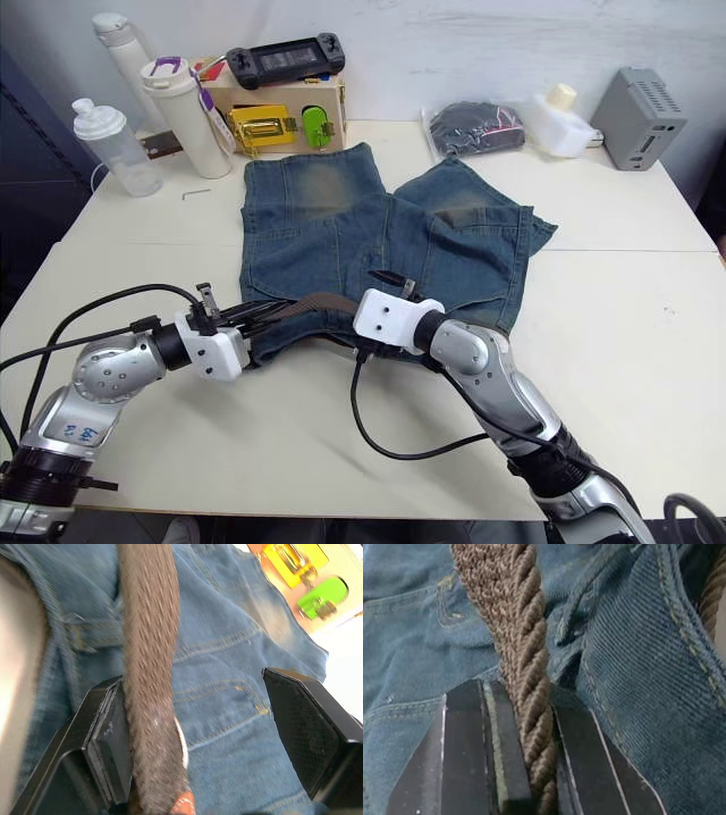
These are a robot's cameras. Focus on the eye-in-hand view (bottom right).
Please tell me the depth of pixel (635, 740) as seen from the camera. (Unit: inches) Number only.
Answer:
5.2
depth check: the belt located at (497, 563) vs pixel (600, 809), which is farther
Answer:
belt located at (497, 563)
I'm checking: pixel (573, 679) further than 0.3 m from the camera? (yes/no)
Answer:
no
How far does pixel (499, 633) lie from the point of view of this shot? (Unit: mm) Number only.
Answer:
84
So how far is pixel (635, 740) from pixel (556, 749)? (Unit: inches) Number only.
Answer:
2.8
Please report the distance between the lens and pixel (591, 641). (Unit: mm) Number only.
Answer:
158
